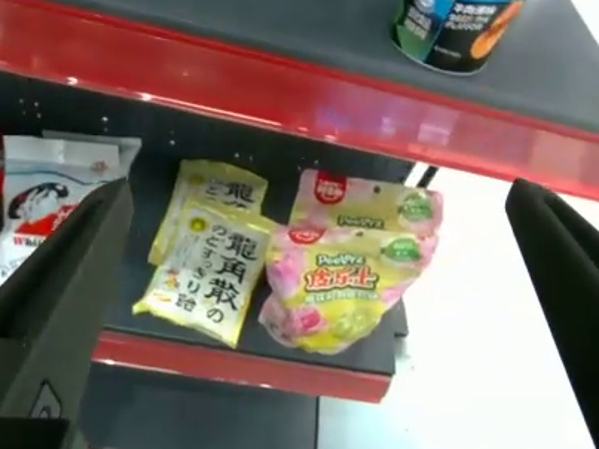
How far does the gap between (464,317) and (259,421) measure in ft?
2.23

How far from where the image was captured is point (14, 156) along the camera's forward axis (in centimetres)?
61.6

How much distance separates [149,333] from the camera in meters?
0.59

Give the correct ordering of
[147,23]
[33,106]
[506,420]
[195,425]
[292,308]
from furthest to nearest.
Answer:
[506,420] > [195,425] > [33,106] > [292,308] > [147,23]

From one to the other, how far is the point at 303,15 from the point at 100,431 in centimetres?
85.2

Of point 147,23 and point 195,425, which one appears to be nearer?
point 147,23

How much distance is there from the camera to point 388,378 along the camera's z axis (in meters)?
0.64

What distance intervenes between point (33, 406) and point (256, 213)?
2.059ft

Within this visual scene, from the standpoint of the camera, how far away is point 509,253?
1.52m

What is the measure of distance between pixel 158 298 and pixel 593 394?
55.1 cm

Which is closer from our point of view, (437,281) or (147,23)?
(147,23)

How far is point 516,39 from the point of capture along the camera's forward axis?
0.33m

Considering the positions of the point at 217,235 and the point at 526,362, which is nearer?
the point at 217,235

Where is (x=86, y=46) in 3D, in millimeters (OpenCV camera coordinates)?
(-110, -92, 247)

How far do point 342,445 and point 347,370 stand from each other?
1.840ft

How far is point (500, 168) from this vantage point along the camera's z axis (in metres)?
0.29

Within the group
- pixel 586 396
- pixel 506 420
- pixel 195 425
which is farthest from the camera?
pixel 506 420

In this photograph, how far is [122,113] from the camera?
27.28 inches

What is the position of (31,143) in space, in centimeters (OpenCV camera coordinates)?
(-35.0, -10.6, 62.2)

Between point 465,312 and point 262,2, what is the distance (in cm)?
124.1

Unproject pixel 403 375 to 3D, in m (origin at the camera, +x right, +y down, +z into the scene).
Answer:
(0.258, 0.374, 1.225)

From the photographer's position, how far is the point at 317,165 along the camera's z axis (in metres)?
0.74

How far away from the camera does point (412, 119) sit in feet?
0.91
